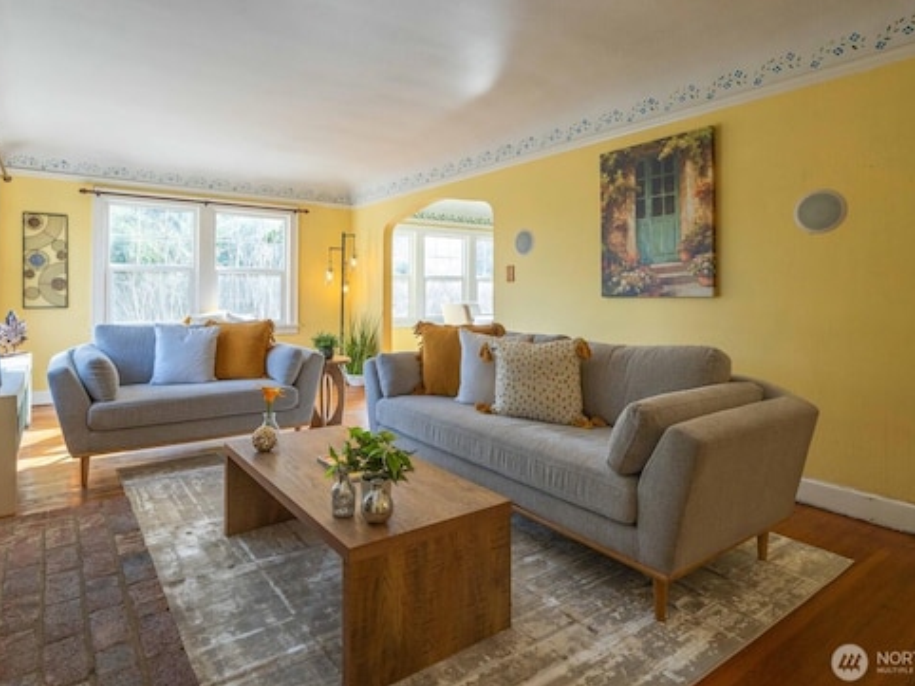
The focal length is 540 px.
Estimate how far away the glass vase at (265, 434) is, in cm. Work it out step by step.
Endpoints: (266, 411), (266, 453)
Real size ≈ 18.1 cm
Apparent size = 453 - 411 = 42 px
Distance from the camera = focal length × real size / apparent size = 540 × 18.1 / 42 = 232.7 cm
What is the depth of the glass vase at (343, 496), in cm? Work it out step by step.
Endpoints: (343, 466), (343, 519)
Real size ≈ 15.8 cm
Apparent size = 519 - 466 = 53 px
Distance from the camera = focal length × real size / apparent size = 540 × 15.8 / 53 = 161.0 cm
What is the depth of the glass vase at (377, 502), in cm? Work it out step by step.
Endpoints: (377, 478), (377, 525)
Real size ≈ 13.8 cm
Apparent size = 525 - 478 = 47 px
Distance from the camera = focal length × real size / apparent size = 540 × 13.8 / 47 = 158.6 cm
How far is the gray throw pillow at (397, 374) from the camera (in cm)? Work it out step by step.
Endpoints: (376, 373), (421, 373)
Real size ≈ 27.1 cm
Apparent size = 421 - 376 = 45 px
Distance from the camera = focal length × real size / apparent size = 540 × 27.1 / 45 = 325.2 cm
